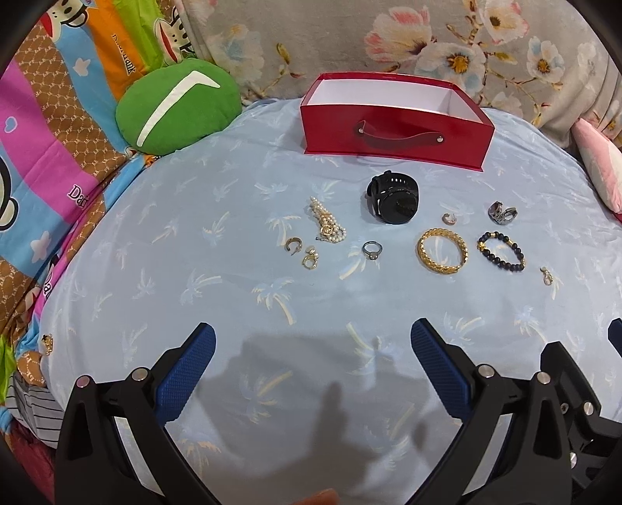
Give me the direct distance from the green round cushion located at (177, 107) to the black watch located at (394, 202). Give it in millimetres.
Estimated: 576 millimeters.
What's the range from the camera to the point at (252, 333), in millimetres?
It's about 197 millimeters away.
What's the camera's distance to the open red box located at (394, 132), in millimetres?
That's 326 millimeters.
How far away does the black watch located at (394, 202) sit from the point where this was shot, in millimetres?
Approximately 245 millimeters.
